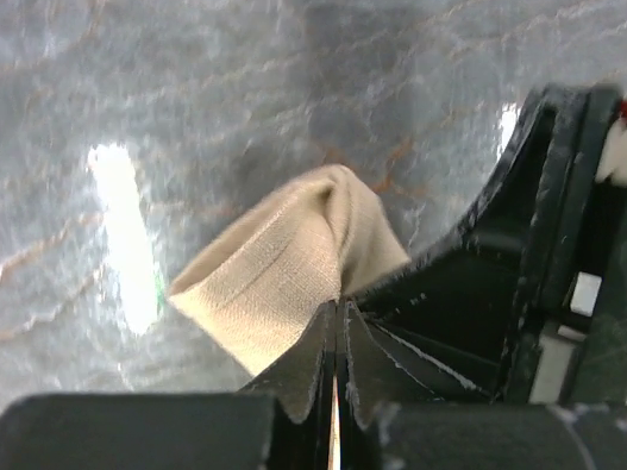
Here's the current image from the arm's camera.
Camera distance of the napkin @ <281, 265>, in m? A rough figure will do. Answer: 0.16
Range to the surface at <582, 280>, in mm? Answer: 99
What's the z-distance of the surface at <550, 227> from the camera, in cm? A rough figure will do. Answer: 10
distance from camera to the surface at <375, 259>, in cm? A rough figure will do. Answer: 17
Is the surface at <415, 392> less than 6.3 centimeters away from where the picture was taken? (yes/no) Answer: no
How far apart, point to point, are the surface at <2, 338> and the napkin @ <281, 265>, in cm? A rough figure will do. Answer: 11
